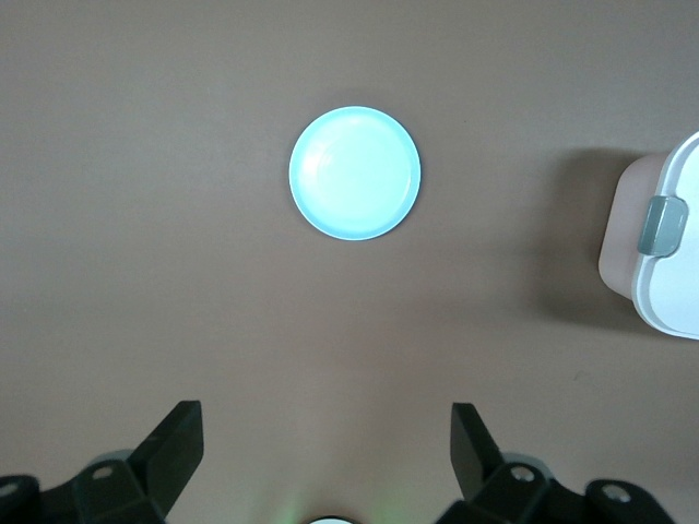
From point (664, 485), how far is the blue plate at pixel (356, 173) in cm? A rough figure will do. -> 70 cm
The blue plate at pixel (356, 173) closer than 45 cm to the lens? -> no
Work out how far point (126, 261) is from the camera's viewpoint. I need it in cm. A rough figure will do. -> 65 cm
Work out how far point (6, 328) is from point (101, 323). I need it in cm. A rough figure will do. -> 16 cm
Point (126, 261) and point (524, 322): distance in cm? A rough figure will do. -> 62 cm
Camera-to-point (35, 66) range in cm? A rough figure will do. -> 61 cm
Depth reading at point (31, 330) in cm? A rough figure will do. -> 68 cm
